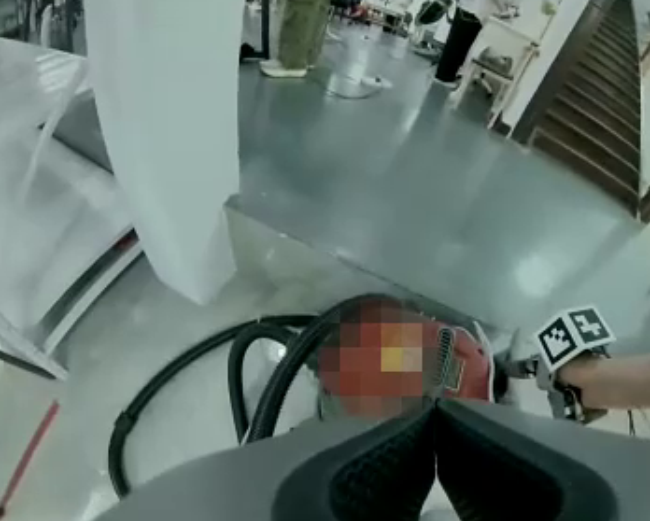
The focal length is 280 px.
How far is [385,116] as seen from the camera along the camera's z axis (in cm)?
144.0

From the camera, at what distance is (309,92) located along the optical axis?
149.3 cm

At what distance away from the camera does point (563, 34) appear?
109.3 cm

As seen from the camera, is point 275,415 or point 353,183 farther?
point 353,183

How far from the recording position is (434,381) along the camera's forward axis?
0.378 metres

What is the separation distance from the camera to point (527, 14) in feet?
4.637

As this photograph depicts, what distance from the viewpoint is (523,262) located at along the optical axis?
0.827 meters

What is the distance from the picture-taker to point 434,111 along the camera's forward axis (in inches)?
65.89

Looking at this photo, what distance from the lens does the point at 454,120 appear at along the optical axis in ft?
5.386

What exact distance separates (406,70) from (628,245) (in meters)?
2.415

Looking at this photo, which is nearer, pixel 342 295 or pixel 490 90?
pixel 342 295

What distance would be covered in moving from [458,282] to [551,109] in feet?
7.057

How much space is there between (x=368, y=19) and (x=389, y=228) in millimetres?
5299

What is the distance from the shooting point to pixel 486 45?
160.4 centimetres

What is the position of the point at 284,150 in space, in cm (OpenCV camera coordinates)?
(-16.2, -40.6, 106.2)

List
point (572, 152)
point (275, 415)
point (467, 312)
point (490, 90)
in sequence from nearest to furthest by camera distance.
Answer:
1. point (275, 415)
2. point (467, 312)
3. point (572, 152)
4. point (490, 90)

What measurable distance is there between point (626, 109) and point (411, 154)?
263.3cm

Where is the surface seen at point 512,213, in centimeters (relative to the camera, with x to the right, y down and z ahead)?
(78.7, -21.4, 102.1)

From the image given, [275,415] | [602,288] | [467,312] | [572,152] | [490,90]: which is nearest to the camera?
[275,415]

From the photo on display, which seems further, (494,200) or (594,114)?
(594,114)

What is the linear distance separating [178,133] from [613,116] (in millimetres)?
3193

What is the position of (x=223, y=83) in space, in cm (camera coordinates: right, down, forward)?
(-24.8, -38.9, 60.4)

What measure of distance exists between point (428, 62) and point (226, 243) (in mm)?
3439
